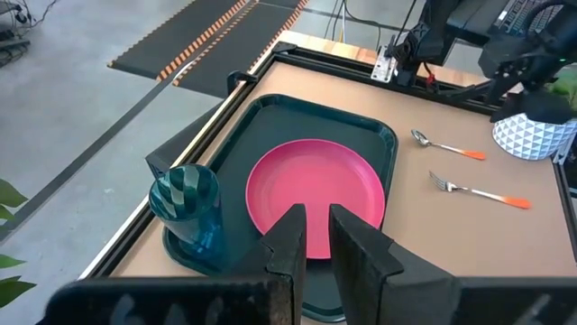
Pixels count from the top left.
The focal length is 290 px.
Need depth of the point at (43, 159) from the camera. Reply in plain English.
Looking through the camera, the point at (43, 159) is about 179 cm away.
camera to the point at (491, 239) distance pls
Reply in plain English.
The depth at the point at (491, 239) is 56 cm.
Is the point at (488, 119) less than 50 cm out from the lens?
no
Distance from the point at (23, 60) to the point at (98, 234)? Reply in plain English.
The point at (98, 234) and the point at (23, 60) are 205 cm apart.
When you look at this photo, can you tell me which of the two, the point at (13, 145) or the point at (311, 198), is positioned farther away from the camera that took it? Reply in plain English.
Measured from the camera, the farther of the point at (13, 145) and the point at (311, 198) is the point at (13, 145).
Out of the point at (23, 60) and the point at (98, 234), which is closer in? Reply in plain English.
Of the two, the point at (23, 60) and the point at (98, 234), the one nearest the camera is the point at (98, 234).
